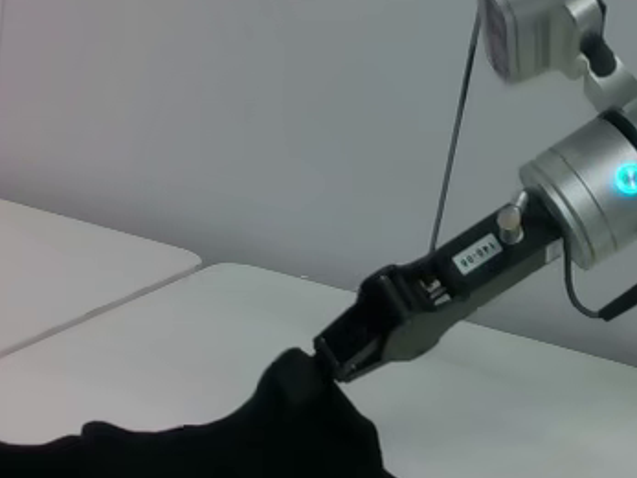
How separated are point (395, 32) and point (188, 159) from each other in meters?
0.198

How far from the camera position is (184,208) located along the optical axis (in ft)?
3.000

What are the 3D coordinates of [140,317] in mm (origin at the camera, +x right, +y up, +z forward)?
(-114, -50, 729)

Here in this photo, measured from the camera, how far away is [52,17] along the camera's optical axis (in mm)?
910

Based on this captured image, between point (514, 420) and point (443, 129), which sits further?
point (443, 129)

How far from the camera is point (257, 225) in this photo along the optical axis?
2.947 ft

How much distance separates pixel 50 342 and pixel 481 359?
11.09 inches

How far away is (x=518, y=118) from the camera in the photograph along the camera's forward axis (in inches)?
32.19

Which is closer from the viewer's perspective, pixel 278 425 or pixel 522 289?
pixel 278 425

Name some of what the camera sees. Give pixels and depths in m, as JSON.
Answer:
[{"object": "pale wall", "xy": [201, 28], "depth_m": 0.876}]

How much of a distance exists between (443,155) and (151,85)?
239mm

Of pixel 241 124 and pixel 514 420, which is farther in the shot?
pixel 241 124

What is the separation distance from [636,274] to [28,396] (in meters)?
0.448

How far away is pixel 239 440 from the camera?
51.2cm

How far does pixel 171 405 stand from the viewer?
602 mm

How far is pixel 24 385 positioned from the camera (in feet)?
1.967

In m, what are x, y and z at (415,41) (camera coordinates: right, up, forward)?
(0.072, 0.147, 0.828)

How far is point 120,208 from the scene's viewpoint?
0.931 metres
